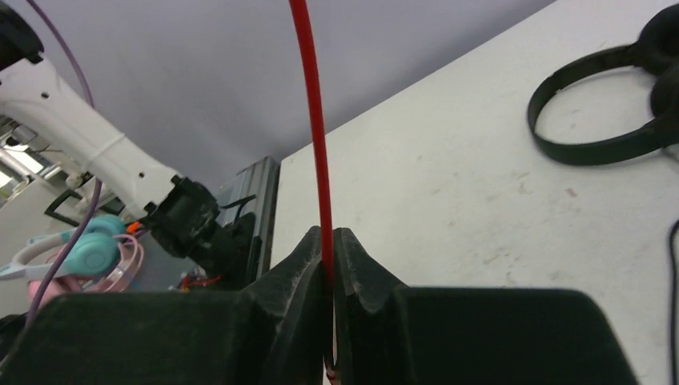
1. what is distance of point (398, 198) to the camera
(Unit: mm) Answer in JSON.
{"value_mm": 435}
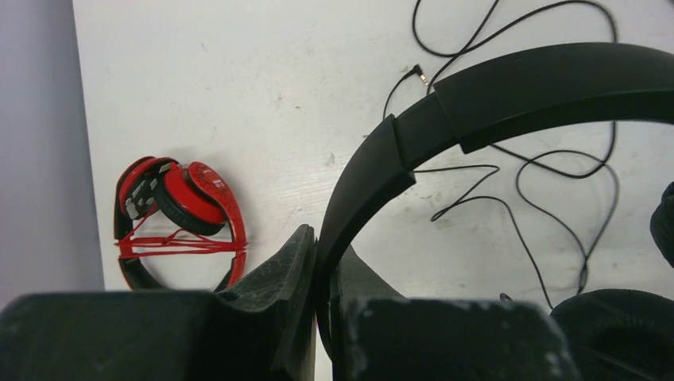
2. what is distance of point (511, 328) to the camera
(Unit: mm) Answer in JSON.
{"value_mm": 32}
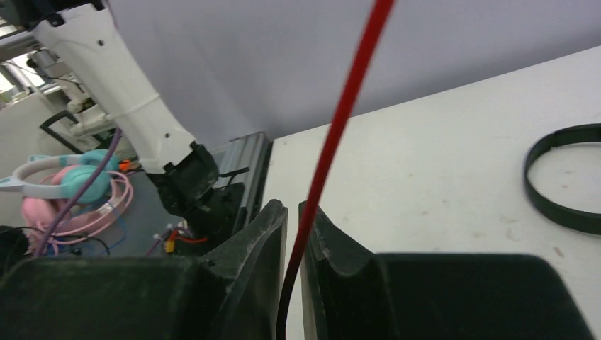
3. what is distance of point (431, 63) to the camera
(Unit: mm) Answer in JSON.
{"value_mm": 614}
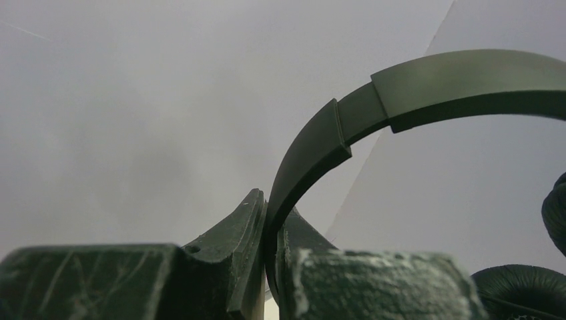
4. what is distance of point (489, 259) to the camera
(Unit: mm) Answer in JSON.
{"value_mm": 511}
